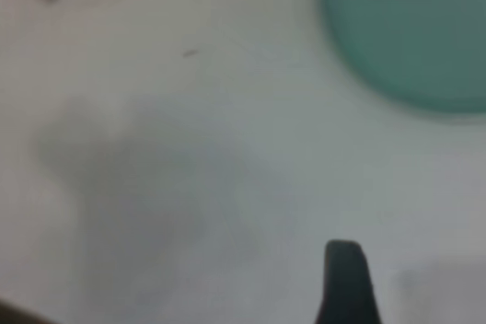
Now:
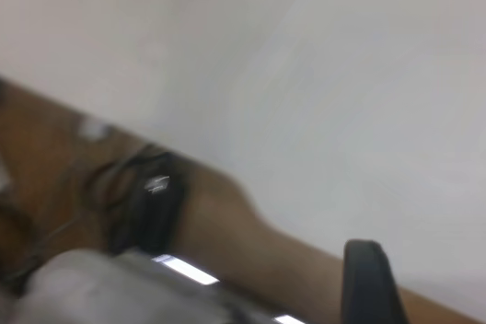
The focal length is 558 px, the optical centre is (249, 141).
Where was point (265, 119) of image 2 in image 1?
[202, 303]
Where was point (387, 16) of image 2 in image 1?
[325, 179]
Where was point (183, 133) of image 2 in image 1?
[114, 322]
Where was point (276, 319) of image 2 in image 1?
out of view
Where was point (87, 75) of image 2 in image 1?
[8, 256]
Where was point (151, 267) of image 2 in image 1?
out of view
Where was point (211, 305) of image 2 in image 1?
out of view
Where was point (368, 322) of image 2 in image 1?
on the gripper
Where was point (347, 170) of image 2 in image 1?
out of view
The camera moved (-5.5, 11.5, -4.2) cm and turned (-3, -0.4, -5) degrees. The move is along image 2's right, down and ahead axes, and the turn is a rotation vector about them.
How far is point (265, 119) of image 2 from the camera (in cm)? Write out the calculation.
Match in image 1: (202, 303)
Lens distortion: small
Corrected for the turn = (202, 303) rotated by (3, 0.4, 5) degrees = (194, 267)
Parallax in y = 267 - 119 = 148 px
Pixels from centre = 267 - 141 = 126 px
Depth = (focal length * move down - pixels from centre * move ahead) / parallax = (558 * 11.5 - 126 * (-4.2)) / 148 = (6417 - (-529.2)) / 148 = 6946.2 / 148 = 46.9 cm
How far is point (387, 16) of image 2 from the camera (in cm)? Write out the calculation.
Match in image 1: (325, 179)
Lens distortion: small
Corrected for the turn = (325, 179) rotated by (3, 0.4, 5) degrees = (326, 156)
Parallax in y = 156 - 16 = 140 px
Pixels from centre = 156 - 141 = 15 px
Depth = (focal length * move down - pixels from centre * move ahead) / parallax = (558 * 11.5 - 15 * (-4.2)) / 140 = (6417 - (-63)) / 140 = 6480 / 140 = 46.3 cm
